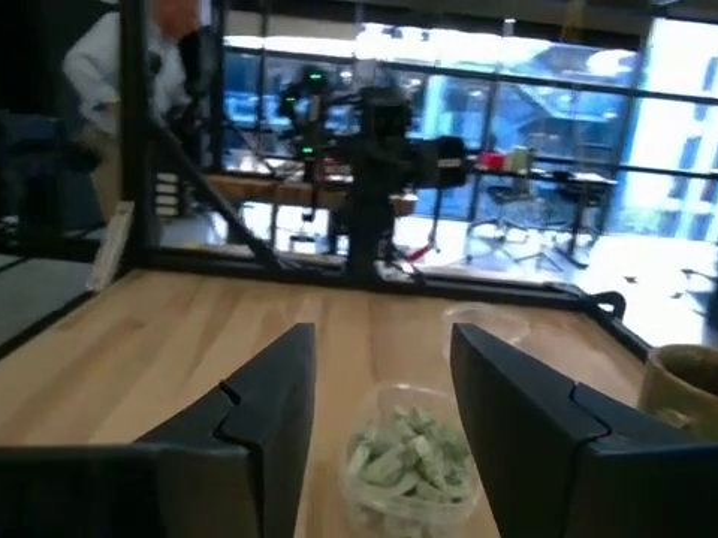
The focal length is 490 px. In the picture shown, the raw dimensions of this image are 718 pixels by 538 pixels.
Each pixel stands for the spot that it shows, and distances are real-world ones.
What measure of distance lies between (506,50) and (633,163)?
4.991 ft

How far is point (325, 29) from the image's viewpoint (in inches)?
159.19

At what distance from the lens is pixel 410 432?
36.9cm

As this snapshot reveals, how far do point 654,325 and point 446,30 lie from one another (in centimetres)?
282.0

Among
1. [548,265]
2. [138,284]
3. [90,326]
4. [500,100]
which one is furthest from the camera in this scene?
[500,100]

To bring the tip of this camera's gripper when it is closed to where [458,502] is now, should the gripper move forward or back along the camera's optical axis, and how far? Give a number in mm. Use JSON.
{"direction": "forward", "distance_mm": 211}

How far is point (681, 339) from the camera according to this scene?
3.068m

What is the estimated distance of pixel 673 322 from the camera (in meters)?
3.253

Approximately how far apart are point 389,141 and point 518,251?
12.028 ft

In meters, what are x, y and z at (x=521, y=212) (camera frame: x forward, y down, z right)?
(4.407, -0.503, 1.452)

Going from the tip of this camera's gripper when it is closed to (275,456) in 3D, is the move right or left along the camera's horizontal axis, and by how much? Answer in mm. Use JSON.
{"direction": "left", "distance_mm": 20}

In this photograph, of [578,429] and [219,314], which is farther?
[219,314]

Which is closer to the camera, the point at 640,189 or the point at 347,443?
the point at 347,443

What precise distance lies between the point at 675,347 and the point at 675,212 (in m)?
4.800

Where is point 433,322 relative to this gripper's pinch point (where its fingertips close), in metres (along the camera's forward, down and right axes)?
(0.584, 0.057, 0.096)

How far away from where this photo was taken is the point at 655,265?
4094 mm

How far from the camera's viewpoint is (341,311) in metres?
0.693

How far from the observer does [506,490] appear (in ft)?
0.268

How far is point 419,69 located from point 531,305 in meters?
3.842

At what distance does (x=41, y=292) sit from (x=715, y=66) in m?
5.280

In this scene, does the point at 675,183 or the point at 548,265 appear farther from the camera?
the point at 675,183

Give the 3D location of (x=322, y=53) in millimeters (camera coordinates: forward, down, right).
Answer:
(4076, -1812, -310)

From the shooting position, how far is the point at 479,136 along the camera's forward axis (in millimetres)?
4320

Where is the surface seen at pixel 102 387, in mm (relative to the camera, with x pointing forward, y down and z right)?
(444, 110, -237)

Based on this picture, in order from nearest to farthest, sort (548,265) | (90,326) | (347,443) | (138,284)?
(347,443), (90,326), (138,284), (548,265)

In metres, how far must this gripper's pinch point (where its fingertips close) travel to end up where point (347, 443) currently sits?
0.268

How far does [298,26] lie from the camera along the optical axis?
4.022 metres
